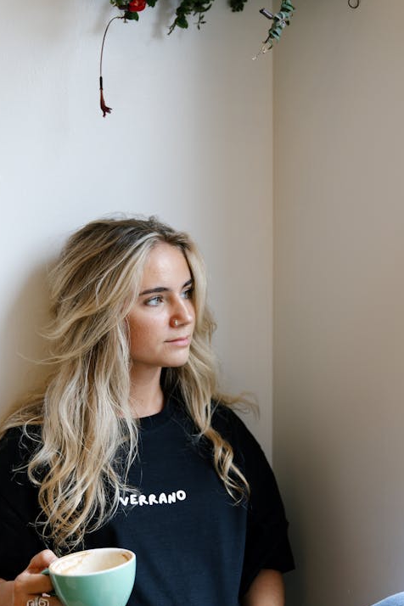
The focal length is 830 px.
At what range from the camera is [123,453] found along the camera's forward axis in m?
1.44

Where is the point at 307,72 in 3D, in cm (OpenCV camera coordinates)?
(21, -46, 169)

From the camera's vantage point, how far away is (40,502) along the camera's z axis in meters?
1.37

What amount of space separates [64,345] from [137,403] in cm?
17

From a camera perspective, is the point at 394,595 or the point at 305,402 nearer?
the point at 394,595

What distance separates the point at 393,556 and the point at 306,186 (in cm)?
74

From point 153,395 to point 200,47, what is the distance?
0.71 metres

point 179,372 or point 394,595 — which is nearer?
point 394,595

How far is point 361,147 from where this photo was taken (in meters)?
1.54

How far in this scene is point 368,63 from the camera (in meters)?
1.52

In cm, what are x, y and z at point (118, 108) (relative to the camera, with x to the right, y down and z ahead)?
(-16, -38, 163)

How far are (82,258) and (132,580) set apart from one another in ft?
1.98

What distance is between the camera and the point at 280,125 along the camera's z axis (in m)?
1.78

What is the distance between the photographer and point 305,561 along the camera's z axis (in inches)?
67.9

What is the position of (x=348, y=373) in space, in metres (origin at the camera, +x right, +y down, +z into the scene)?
(0.28, 0.14, 1.58)

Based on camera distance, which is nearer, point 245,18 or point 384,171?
point 384,171

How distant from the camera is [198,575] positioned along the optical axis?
1403 mm

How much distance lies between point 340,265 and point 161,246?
0.36 meters

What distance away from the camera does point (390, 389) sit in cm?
146

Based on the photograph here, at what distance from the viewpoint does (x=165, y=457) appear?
4.84 feet

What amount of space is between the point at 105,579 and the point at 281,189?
3.22 ft
